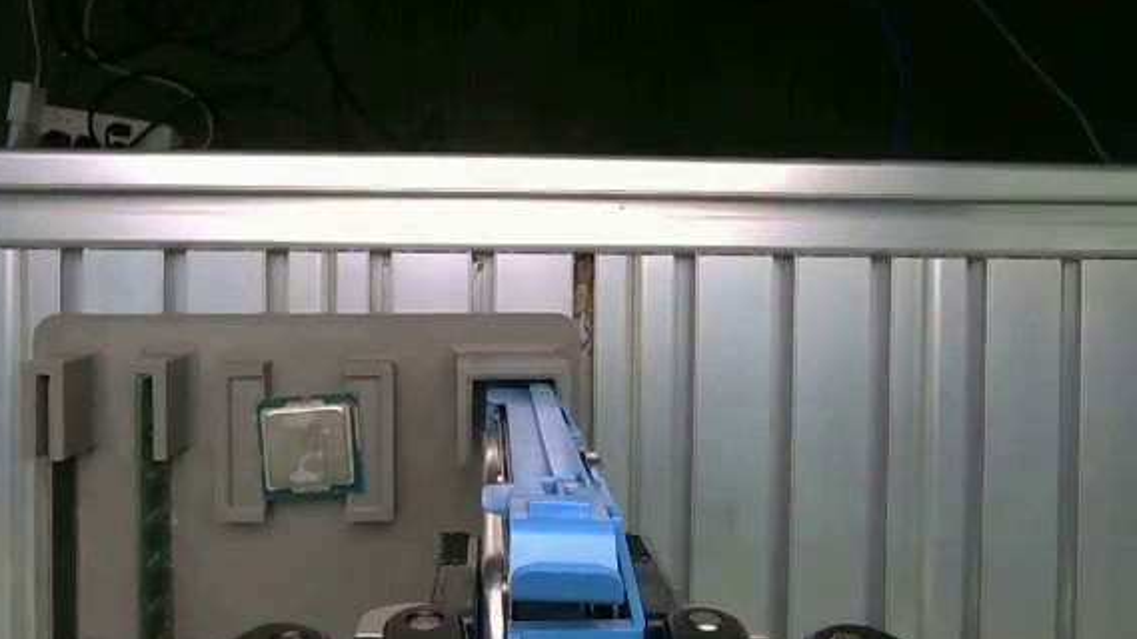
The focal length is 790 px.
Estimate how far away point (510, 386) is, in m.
0.274
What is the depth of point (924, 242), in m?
0.317
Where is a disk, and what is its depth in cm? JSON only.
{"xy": [558, 558], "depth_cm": 12.4}
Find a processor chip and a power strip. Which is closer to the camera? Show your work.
Processor chip: at (308, 450), depth ~ 28.8 cm
Power strip: at (80, 132), depth ~ 109.7 cm
Comparison: 28.8 < 109.7
Answer: processor chip
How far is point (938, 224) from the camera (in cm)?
31.7
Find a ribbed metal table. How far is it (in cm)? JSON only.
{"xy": [858, 430], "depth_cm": 31.7}
